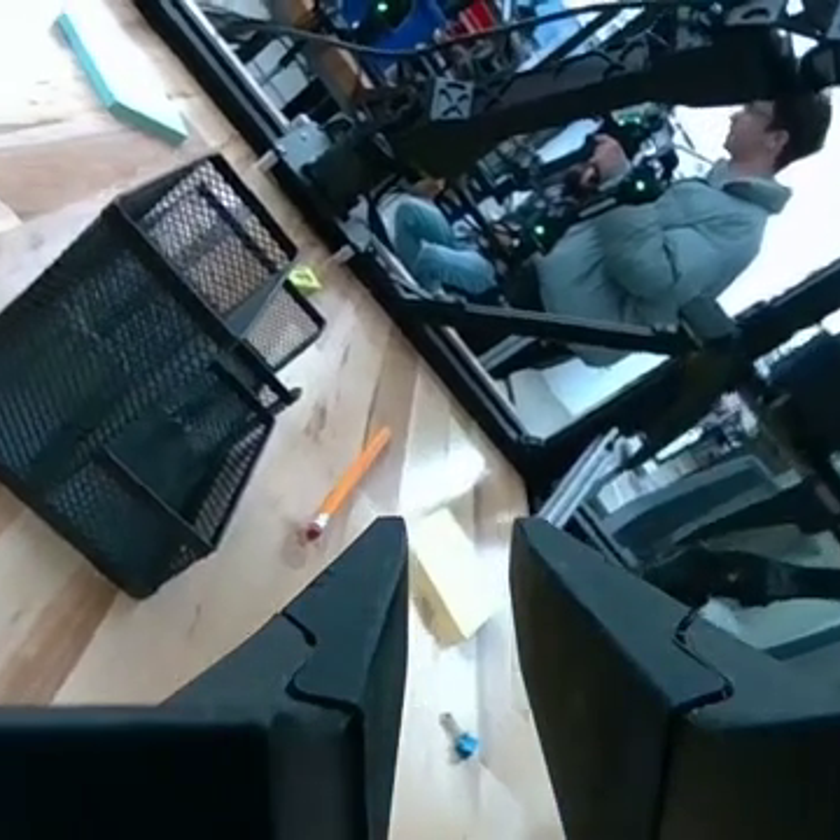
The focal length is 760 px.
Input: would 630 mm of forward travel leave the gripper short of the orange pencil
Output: no
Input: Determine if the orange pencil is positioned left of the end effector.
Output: yes
